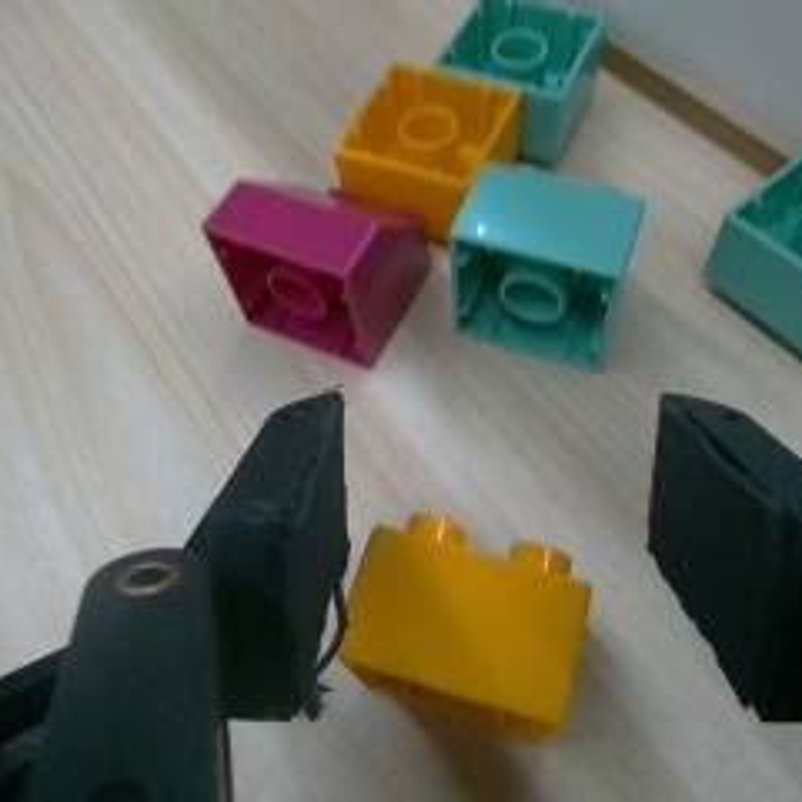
Toward the orange plastic brick at (466, 636) in the image: is the teal block at (543, 225) moved up or down? Down.
Does the teal block at (543, 225) have to move left or right to be centred horizontally in the picture? Left.
Is the width of the teal block at (543, 225) larger than 1cm? Yes.
